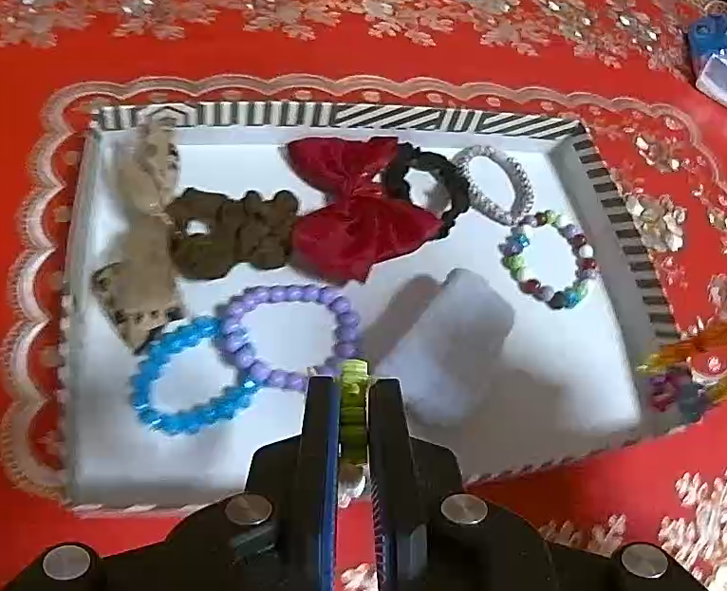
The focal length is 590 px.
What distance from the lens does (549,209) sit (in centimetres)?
38.6

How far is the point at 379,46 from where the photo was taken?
1.441 ft

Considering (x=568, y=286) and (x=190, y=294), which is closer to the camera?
(x=190, y=294)

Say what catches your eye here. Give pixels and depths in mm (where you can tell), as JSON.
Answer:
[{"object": "brown scrunchie", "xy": [233, 232], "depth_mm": 305}, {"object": "beige patterned clip", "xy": [143, 246], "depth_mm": 269}, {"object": "red velvet bow", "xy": [356, 209], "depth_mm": 327}, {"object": "white fluffy band", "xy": [442, 341]}, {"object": "red floral tablecloth", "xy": [547, 18], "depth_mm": 527}, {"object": "silver bracelet", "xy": [494, 180]}]

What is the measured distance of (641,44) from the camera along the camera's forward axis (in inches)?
21.82

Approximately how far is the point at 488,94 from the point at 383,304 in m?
0.219

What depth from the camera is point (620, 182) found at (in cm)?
42.3

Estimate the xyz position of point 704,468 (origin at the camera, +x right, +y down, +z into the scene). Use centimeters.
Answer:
(21.7, 11.3, 31.6)

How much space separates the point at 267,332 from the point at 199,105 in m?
0.139

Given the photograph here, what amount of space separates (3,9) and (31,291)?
0.291 meters

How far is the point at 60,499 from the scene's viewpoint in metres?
0.237

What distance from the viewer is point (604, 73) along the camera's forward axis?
0.500m

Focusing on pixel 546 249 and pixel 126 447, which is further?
pixel 546 249

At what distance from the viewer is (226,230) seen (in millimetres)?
305

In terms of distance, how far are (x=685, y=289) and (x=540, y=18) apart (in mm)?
314

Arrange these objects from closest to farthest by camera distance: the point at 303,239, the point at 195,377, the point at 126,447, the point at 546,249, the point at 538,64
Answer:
the point at 126,447, the point at 195,377, the point at 303,239, the point at 546,249, the point at 538,64

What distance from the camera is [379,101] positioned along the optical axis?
1.333 ft

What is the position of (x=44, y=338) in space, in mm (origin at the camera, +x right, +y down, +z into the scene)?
(-165, 24, 272)
